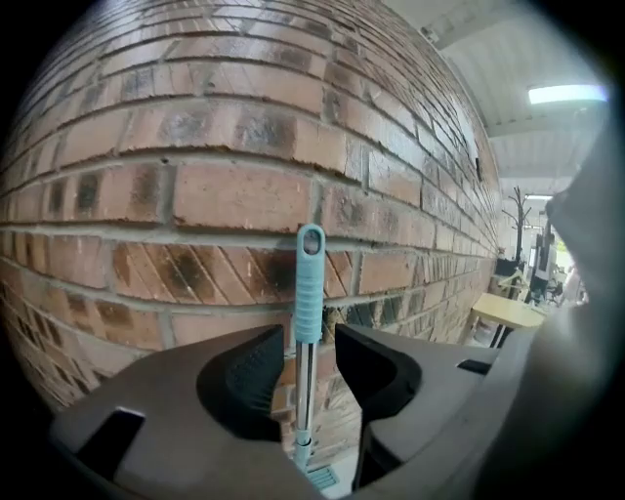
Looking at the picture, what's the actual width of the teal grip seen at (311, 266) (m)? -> 0.021 meters
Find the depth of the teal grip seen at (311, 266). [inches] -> 4.5 inches
